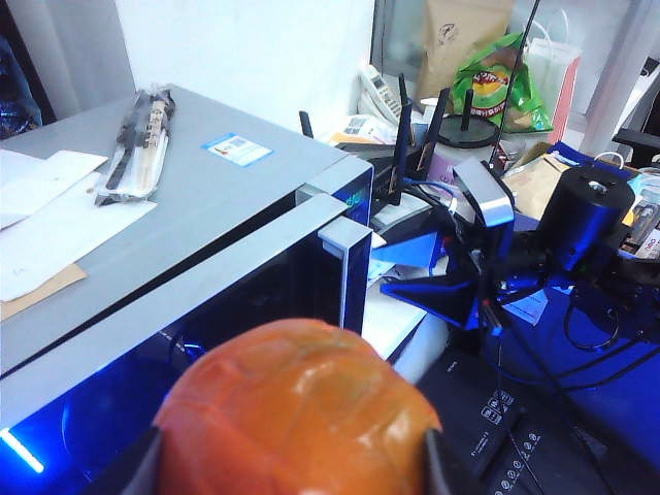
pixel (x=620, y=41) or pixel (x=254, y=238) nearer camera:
Pixel (x=254, y=238)
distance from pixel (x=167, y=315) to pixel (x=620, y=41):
39.9 inches
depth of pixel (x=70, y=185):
16.5 inches
